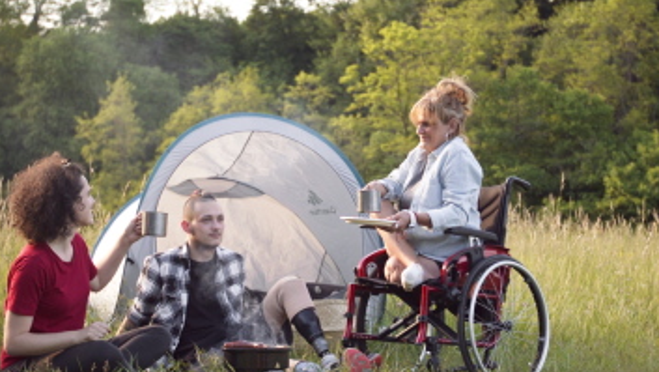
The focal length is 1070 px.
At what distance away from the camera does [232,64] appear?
128 ft

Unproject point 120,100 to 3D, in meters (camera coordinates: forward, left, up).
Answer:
(35.88, 7.03, 2.89)

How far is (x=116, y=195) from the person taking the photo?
33.8 m

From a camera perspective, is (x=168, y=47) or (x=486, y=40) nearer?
(x=486, y=40)

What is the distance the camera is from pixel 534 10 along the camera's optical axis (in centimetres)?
3021

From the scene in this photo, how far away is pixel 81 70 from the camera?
126 feet

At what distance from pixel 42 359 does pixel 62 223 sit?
1.67 feet

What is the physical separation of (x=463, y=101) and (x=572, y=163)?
2421 centimetres

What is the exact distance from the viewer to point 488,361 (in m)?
4.66

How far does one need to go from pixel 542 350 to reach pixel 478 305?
36cm

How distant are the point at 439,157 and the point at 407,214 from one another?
390 millimetres

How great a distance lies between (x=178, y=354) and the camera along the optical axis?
4.86 metres

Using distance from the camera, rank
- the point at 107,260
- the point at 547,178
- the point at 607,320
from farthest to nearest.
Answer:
the point at 547,178
the point at 607,320
the point at 107,260

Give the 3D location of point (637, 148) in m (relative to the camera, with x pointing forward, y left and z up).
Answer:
(26.87, -7.77, 0.94)

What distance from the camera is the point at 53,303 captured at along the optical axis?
13.1ft

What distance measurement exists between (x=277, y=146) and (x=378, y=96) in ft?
79.5

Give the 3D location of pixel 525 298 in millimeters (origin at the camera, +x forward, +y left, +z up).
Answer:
(6773, -1242, -709)

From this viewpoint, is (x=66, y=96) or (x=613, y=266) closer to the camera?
(x=613, y=266)

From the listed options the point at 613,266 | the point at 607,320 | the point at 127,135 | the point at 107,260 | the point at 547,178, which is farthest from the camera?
the point at 127,135

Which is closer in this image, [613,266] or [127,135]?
[613,266]

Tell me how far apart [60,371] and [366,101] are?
27.1 meters

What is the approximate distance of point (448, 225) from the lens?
4.50 metres

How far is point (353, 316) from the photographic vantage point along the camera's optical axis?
15.4ft
